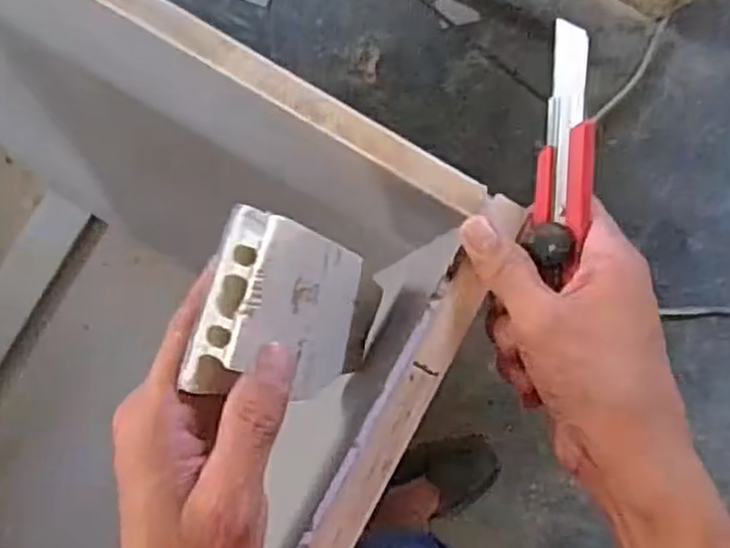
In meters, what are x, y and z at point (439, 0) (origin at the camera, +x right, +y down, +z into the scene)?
(0.136, -0.514, 1.419)

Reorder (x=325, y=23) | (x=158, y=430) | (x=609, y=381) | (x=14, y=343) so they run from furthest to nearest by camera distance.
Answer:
(x=325, y=23) > (x=14, y=343) > (x=609, y=381) > (x=158, y=430)

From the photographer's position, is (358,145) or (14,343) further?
(14,343)

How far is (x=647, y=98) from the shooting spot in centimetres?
152.0

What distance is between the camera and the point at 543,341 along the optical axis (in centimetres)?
31.9

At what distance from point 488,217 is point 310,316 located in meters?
0.102

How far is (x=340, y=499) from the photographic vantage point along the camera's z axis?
337 millimetres

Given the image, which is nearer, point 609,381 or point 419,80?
point 609,381

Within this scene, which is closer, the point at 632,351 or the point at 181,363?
the point at 181,363

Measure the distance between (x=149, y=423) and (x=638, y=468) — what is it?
0.192 metres

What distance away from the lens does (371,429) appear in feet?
1.128

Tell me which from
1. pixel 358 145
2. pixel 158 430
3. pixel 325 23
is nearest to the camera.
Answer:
pixel 158 430

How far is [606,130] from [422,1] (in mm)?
444

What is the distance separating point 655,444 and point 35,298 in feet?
3.796

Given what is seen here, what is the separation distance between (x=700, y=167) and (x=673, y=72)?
19.4 centimetres

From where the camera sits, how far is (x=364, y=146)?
35.7 cm

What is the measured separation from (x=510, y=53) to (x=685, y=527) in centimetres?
129.3

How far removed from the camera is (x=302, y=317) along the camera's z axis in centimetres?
32.0

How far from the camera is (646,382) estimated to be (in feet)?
1.017

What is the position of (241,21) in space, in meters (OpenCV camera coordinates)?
(-0.234, -0.472, 1.377)

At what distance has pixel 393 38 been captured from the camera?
4.698ft

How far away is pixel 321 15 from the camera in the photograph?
1392 millimetres

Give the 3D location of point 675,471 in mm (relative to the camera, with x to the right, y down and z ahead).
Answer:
(120, 77, 296)
